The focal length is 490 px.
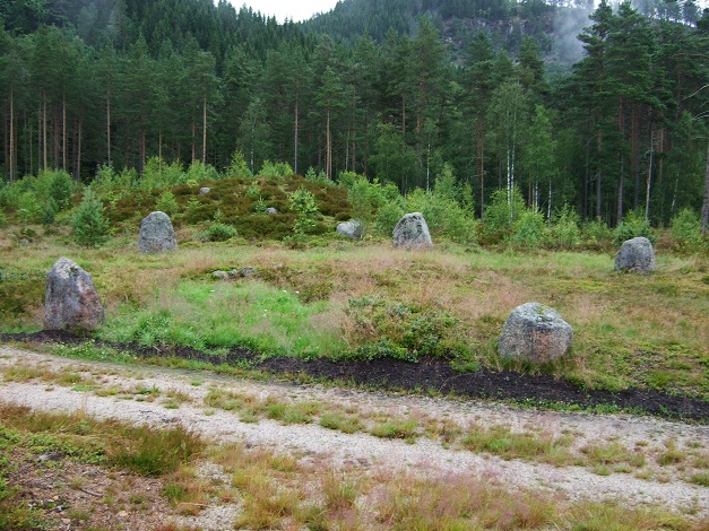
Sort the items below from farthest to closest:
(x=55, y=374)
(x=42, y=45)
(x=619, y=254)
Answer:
(x=42, y=45), (x=619, y=254), (x=55, y=374)

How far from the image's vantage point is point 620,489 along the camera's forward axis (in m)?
6.20

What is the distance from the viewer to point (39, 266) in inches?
759

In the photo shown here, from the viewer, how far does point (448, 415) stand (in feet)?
29.3

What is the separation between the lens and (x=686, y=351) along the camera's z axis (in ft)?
38.4

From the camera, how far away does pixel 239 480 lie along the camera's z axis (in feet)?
18.6

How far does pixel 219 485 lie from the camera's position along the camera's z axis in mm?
5656

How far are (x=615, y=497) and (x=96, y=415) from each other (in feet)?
24.1

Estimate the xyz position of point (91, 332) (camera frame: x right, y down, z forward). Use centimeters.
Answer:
(-728, 186, 1367)

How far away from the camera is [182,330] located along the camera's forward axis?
13234 mm

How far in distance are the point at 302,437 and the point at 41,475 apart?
3.43 metres

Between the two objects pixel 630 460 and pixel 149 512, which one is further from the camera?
pixel 630 460

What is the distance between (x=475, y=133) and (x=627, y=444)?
47.1 meters

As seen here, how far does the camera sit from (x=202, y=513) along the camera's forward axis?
506 cm

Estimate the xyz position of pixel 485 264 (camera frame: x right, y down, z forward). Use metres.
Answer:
(5.67, -0.02, 21.39)

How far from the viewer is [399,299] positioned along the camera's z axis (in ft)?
46.7

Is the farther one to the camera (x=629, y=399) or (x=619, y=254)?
(x=619, y=254)

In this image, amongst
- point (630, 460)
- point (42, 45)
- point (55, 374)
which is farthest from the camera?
point (42, 45)

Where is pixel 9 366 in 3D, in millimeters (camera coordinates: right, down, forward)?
(-7293, 2140, 10461)

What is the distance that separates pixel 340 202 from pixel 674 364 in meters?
26.7

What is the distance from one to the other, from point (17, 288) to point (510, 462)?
52.6ft

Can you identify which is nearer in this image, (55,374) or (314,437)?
(314,437)

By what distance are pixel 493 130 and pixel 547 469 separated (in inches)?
1780
